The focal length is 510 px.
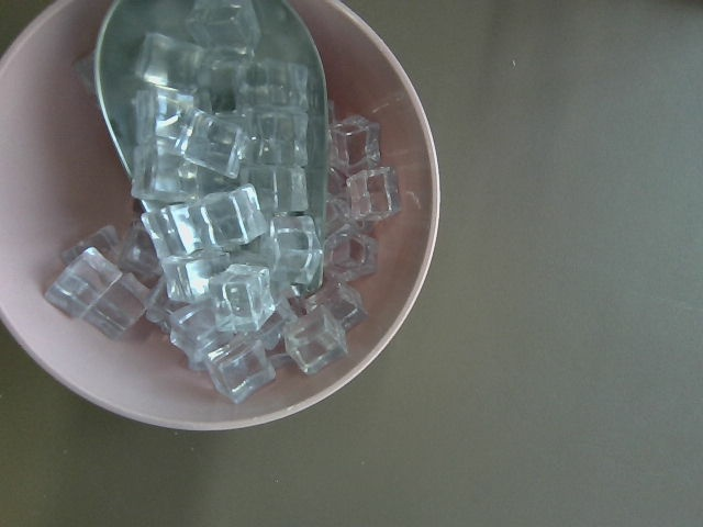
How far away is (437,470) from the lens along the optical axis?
32.3 cm

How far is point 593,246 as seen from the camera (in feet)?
1.05

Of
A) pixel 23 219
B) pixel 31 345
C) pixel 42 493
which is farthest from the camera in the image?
pixel 42 493

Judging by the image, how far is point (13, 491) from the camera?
1.026 feet

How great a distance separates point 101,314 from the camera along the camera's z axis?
248 mm

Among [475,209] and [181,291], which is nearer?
[181,291]

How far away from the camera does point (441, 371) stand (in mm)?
320

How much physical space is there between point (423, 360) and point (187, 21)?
0.23 meters

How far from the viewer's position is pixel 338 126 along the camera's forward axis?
264mm

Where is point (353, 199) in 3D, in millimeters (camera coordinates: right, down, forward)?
(0, -32, 263)

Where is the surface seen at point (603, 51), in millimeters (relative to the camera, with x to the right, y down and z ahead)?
(155, -131, 314)

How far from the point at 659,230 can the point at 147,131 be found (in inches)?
11.92

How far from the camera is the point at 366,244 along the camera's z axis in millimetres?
272

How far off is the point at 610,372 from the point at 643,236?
3.51 inches

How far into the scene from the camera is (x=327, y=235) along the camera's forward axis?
0.26 meters

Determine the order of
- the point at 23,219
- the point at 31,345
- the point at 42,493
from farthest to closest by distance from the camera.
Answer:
the point at 42,493 > the point at 23,219 > the point at 31,345

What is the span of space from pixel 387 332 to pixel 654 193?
0.21 meters

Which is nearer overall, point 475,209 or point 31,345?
point 31,345

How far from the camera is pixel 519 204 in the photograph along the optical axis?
31.7 centimetres

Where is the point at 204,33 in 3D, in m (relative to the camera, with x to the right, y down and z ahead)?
(-0.063, -0.098, 0.217)

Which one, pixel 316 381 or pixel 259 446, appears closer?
pixel 316 381

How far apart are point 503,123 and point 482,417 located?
0.18m
